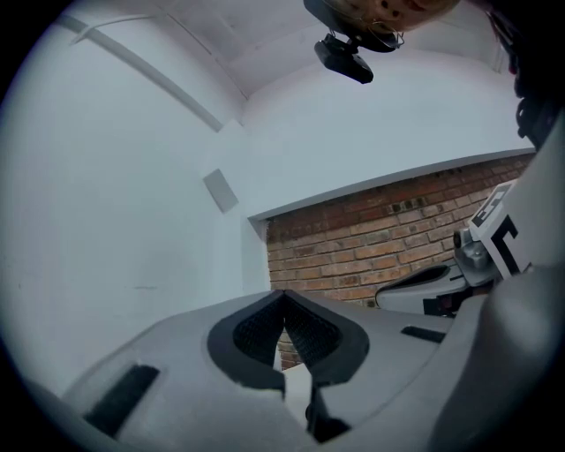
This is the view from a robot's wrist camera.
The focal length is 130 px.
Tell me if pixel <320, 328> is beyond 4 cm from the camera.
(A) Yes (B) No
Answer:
(A) Yes
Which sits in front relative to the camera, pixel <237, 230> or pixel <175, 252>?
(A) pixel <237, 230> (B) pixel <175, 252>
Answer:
(B) pixel <175, 252>
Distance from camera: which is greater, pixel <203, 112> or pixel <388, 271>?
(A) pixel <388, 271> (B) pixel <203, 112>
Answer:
(B) pixel <203, 112>
